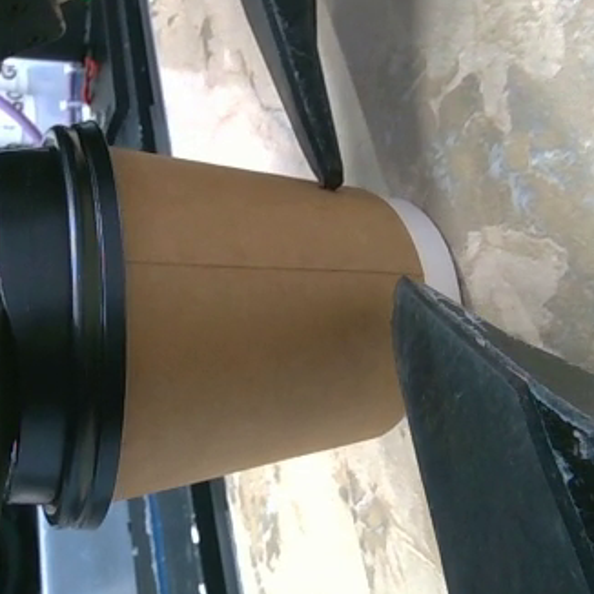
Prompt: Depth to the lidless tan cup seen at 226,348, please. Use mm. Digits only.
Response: 139

